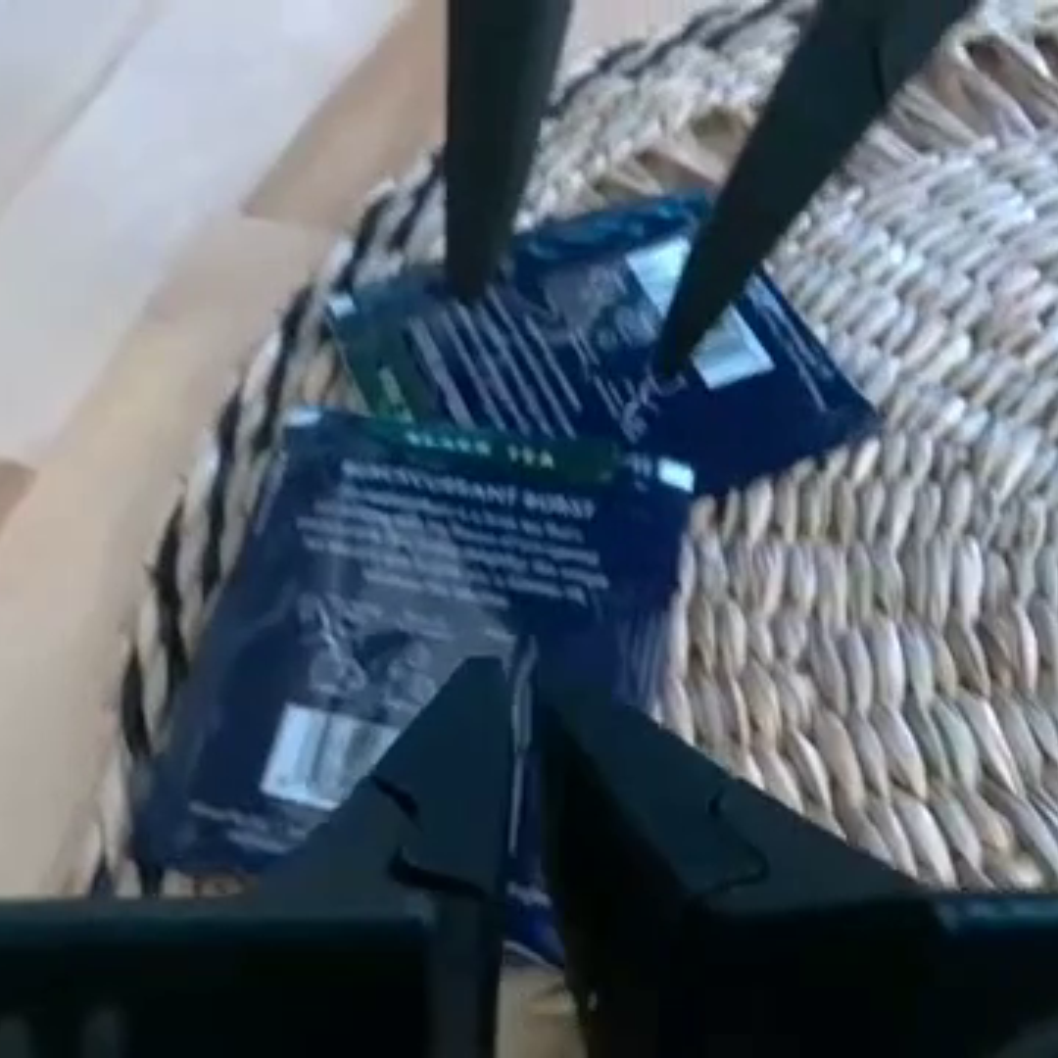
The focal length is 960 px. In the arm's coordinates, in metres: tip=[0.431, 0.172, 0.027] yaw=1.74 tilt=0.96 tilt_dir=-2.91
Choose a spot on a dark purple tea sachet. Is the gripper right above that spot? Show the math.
Dark purple tea sachet: at (524, 362)
Where the gripper would land: (535, 777)
Error right in the picture: about 0.002 m
Error up in the picture: about 0.070 m
Picture right, in the arm's axes = (cos(yaw), sin(yaw)) = (cos(1.74), sin(1.74)) = (-0.168, 0.986)
Picture up, in the arm's axes = (-sin(yaw), cos(yaw)) = (-0.986, -0.168)
Move = error right * picture right + error up * picture up = 0.002 * (-0.168, 0.986) + 0.070 * (-0.986, -0.168) = (-0.069, -0.010) m
Goal = tip + move = (0.431, 0.172) + (-0.069, -0.010) = (0.362, 0.162) m
Distance to move = sqrt((-0.069)^2 + (-0.010)^2) = 0.070 m
Lined up (within 0.02 m)? 0.070 >= 0.02, so no
